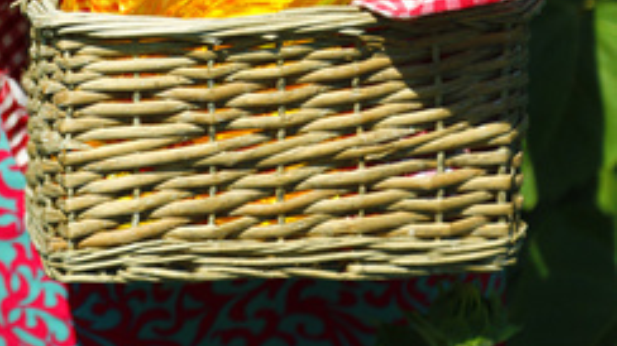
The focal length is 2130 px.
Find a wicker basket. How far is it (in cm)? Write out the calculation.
Location: (274, 142)
Opposite edges: (31, 137), (517, 142)
Span in the image = sqrt((517 - 31)^2 + (142 - 137)^2) = 486 px
Physical span ≈ 30.1 cm
Distance = focal length * physical span / span in the image = 2130 * 30.1 / 486 = 131.9 cm
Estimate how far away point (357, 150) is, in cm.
132.5
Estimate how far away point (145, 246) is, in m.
1.314
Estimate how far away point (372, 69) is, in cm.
131.5
